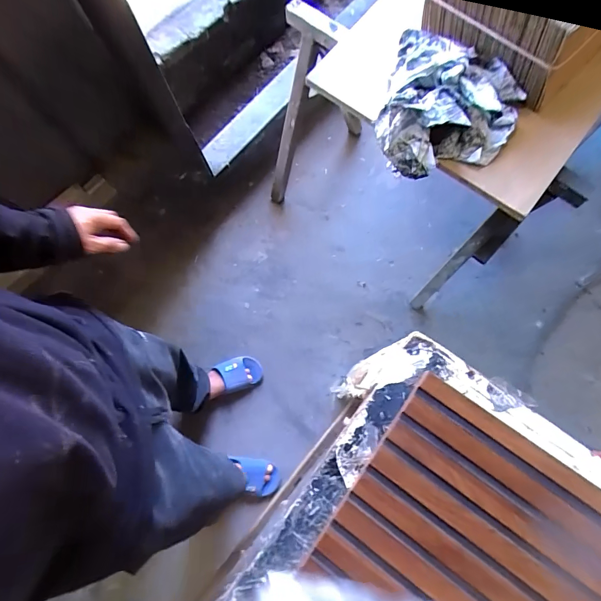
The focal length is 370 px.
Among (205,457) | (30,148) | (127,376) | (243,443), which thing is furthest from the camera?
(243,443)

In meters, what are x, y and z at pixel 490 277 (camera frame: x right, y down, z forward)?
(0.686, -0.085, 1.340)

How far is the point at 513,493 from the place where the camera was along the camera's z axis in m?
0.37

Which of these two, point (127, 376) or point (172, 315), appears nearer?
point (127, 376)

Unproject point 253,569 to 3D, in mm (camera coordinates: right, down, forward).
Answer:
(-48, 275, 378)

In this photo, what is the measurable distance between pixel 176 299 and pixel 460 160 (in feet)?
3.28

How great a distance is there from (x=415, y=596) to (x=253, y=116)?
1286mm

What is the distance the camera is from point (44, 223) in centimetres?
44.4

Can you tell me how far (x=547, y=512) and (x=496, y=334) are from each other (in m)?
1.00

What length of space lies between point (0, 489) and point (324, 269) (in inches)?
45.32

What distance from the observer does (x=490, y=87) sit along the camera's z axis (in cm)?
75.6

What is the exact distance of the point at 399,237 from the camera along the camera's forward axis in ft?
4.49

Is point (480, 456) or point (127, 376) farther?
point (127, 376)

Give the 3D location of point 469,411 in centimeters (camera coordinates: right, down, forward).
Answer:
(18.0, 11.8, 39.6)

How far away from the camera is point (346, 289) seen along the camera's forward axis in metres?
1.31

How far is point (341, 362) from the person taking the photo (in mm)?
1237

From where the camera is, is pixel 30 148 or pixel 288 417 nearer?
pixel 30 148

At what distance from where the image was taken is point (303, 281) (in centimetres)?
130.3

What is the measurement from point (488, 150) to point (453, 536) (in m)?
0.72

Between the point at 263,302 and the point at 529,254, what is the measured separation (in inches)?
38.68

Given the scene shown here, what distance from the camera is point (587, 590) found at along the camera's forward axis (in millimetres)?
352

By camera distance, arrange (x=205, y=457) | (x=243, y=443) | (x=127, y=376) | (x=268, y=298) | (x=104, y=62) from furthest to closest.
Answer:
(x=268, y=298)
(x=243, y=443)
(x=104, y=62)
(x=205, y=457)
(x=127, y=376)

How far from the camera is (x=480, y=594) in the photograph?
1.144ft
